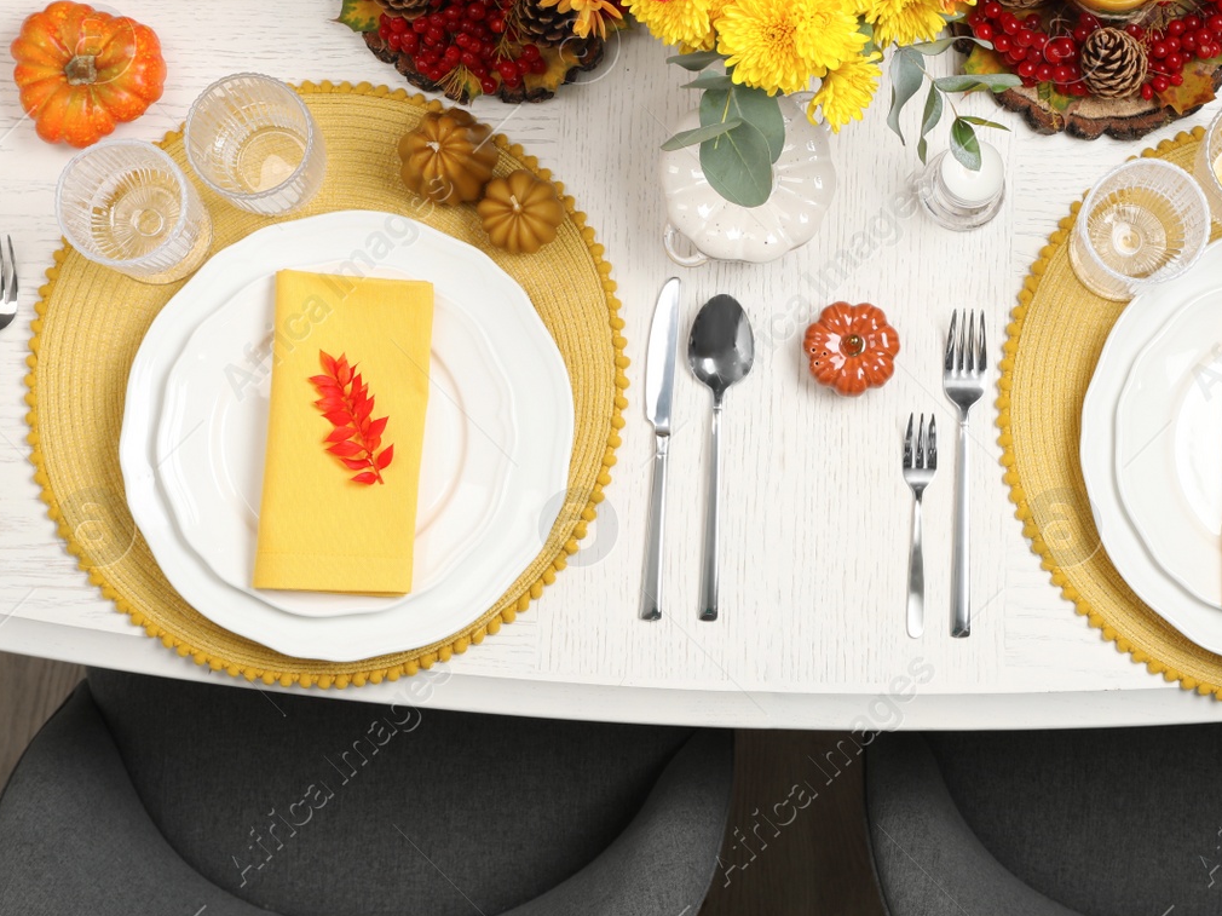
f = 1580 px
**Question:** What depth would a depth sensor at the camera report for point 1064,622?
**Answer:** 0.99 meters

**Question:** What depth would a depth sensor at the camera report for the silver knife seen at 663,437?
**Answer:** 0.99 meters

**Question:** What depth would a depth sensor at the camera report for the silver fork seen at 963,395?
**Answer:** 1.00 meters

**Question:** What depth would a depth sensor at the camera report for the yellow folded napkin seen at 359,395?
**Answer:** 0.96 meters

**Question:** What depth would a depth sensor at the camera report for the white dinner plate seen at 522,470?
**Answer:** 0.98 meters

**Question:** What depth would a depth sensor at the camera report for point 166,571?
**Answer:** 0.95 meters

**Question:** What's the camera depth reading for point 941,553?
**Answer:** 0.99 meters

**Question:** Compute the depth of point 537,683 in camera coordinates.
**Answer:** 0.98 meters

